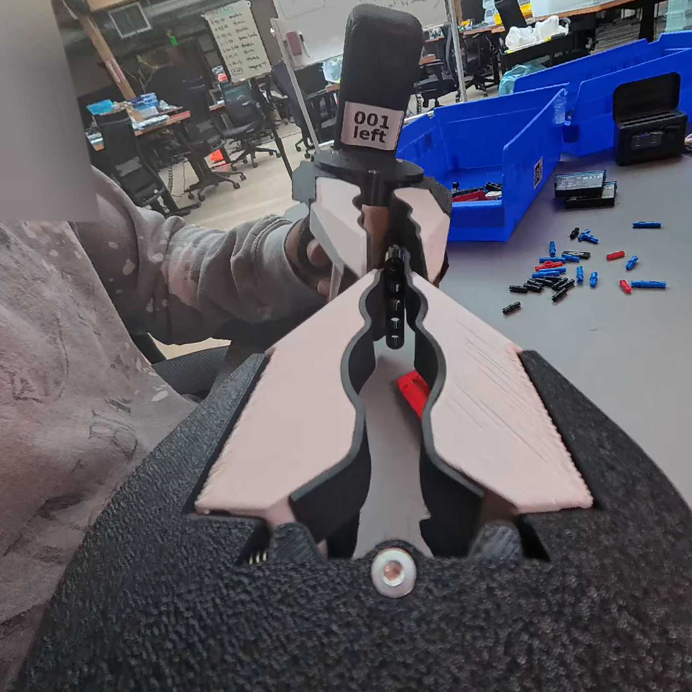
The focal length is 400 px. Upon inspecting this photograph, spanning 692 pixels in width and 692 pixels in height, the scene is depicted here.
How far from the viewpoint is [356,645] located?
4.8 cm

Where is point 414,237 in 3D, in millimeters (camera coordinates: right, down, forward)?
(34, -53, 186)

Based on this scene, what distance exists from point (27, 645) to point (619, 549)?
0.234 metres

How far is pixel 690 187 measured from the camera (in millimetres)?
376

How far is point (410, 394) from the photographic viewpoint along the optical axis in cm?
27.7

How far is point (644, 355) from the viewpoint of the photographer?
24.1cm

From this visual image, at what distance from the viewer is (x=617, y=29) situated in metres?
4.030

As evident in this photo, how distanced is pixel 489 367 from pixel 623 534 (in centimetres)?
4.0

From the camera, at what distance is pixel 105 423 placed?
10.33 inches

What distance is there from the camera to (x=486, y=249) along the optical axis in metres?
0.416

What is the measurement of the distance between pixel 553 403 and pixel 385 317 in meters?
0.069

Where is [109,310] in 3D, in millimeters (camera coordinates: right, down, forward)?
(-174, -29, 328)

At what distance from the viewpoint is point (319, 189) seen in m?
0.214

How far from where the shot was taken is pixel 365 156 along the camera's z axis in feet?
0.865

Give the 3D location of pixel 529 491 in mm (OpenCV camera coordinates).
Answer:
(31, 24, 64)

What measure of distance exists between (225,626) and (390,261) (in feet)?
0.368

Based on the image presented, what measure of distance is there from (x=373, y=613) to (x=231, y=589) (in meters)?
0.018
